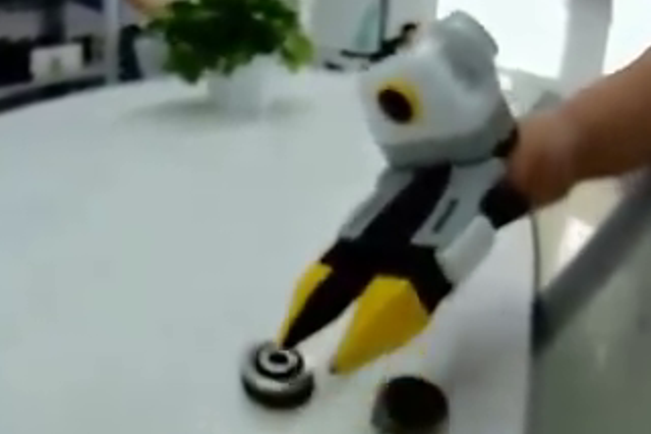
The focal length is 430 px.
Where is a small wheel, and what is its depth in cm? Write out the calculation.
Position in the image: (277, 375)
Endpoints: (241, 375), (312, 375)
Apparent span = 312 - 241 = 71 px
Physical span ≈ 3.9 cm
Distance = focal length · physical span / apparent span = 430 · 3.9 / 71 = 23.6 cm
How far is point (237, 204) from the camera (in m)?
0.468
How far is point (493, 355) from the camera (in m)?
0.277
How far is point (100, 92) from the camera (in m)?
1.128
